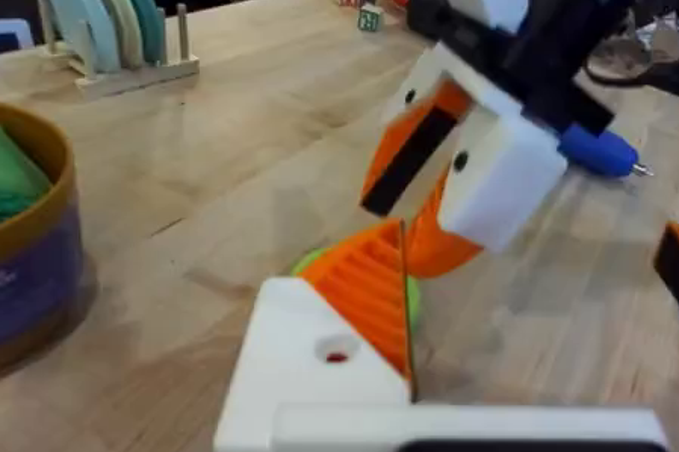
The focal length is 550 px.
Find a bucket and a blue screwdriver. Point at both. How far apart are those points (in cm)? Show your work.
Bucket: pixel (6, 272), depth ≈ 25.2 cm
Blue screwdriver: pixel (601, 153), depth ≈ 58.6 cm
Gap in the image plane ≈ 40.0 cm
Depth gap = 58.6 - 25.2 = 33.4 cm
Distance = √(gap in the image plane² + depth gap²) = √(40.0² + 33.4²) = 52.1 cm
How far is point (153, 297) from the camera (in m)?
0.350
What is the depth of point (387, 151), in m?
0.334
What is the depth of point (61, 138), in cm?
30.0
